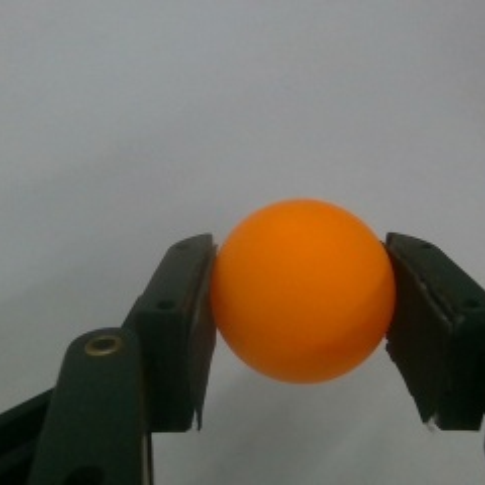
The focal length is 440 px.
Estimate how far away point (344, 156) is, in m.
0.232
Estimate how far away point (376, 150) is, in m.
0.239
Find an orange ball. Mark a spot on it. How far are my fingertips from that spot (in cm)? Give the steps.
Where the fingertips would meet: at (294, 271), depth ≈ 11.4 cm
Orange ball: at (302, 292), depth ≈ 7.3 cm
Forward = object depth - fingertip depth = 7.3 - 11.4 = -4.1 cm
Right of the fingertips ≈ -0.2 cm
Down from the fingertips ≈ 0.1 cm
Distance = sqrt(forward^2 + right^2 + down^2) = sqrt((-4.1)^2 + (-0.2)^2 + 0.1^2) = 4.1 cm
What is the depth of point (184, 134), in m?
0.219
